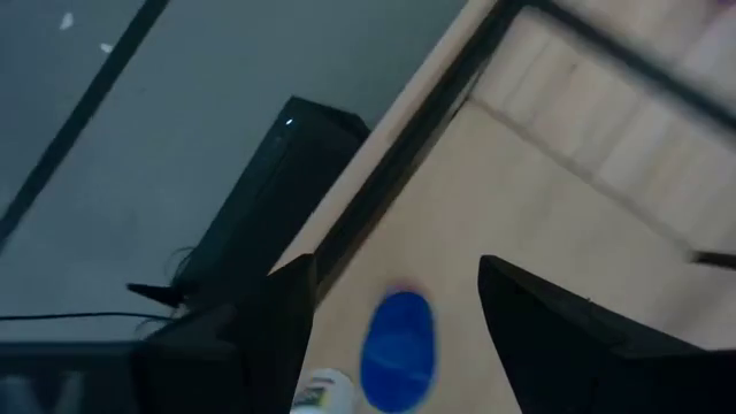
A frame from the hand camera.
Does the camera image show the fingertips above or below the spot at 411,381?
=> above
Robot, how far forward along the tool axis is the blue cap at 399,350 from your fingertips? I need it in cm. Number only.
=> 5.4
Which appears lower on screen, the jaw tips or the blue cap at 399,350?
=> the blue cap at 399,350
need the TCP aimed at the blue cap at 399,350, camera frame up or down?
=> down
